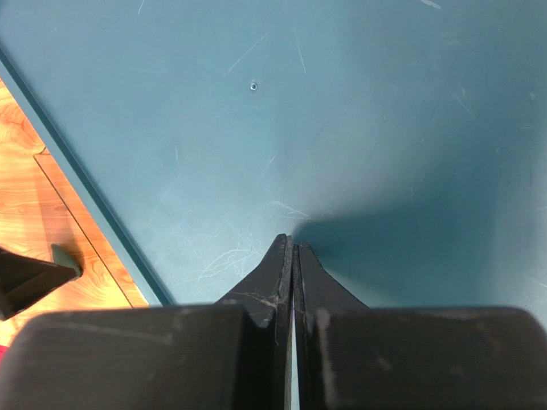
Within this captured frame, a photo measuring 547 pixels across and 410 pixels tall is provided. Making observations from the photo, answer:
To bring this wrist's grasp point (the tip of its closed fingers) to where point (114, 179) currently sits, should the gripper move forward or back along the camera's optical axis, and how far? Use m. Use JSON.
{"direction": "forward", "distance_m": 0.056}

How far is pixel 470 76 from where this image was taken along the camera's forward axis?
0.390ft

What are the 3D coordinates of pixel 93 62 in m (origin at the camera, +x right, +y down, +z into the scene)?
(-0.095, -0.075, 0.201)

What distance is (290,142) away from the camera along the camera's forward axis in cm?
15.6

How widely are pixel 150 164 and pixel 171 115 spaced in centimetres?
2.8

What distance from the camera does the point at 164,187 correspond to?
0.626 ft

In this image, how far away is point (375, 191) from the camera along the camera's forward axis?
14.2 centimetres

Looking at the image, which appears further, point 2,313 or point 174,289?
point 2,313

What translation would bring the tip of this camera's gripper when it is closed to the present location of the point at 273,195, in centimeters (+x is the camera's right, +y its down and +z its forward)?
(-1.1, -2.1, 1.5)

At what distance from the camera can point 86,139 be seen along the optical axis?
0.210 m

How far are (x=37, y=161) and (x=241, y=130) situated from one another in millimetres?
428

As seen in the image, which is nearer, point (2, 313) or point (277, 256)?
point (277, 256)

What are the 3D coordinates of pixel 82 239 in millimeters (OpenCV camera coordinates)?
(-230, 42, 463)

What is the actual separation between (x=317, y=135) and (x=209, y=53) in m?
0.064

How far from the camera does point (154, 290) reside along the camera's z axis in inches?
7.79

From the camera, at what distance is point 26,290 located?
1.350 ft

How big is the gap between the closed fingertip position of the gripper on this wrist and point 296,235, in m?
0.013

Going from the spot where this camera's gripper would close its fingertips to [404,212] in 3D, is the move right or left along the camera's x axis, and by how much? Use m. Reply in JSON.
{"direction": "right", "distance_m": 0.040}

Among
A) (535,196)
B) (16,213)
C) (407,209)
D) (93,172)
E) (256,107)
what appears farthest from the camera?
(16,213)

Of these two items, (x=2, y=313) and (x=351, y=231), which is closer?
(x=351, y=231)

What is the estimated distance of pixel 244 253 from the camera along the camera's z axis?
0.576 ft

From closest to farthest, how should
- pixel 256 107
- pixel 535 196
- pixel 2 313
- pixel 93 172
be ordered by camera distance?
1. pixel 535 196
2. pixel 256 107
3. pixel 93 172
4. pixel 2 313

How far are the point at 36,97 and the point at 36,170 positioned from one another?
311 mm

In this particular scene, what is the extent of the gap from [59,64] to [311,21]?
0.150 meters

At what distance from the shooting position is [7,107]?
1.658 feet

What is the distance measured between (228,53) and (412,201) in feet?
0.333

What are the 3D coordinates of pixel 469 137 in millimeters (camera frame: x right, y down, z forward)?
(68, -23, 122)
